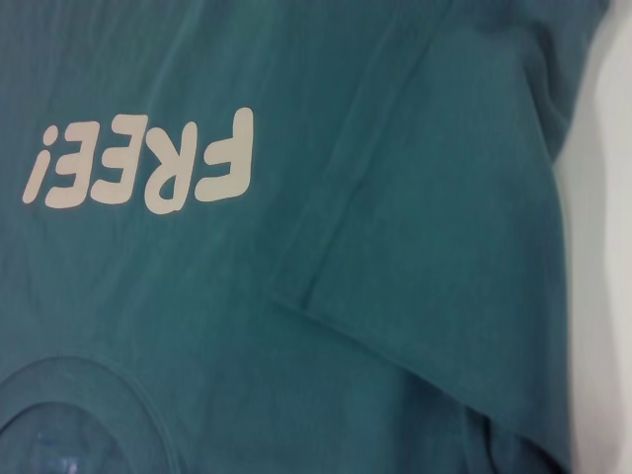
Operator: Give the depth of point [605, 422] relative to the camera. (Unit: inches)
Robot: Approximately 8.1 in.
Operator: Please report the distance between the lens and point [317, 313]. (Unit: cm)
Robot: Roughly 25.6 cm.
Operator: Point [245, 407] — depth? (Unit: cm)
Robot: Close to 26.2 cm.
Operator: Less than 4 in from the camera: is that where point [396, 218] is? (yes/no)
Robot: no
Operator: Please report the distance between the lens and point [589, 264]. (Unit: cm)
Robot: Maybe 21.7 cm.
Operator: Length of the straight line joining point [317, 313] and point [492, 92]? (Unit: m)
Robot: Best guess: 0.116 m.
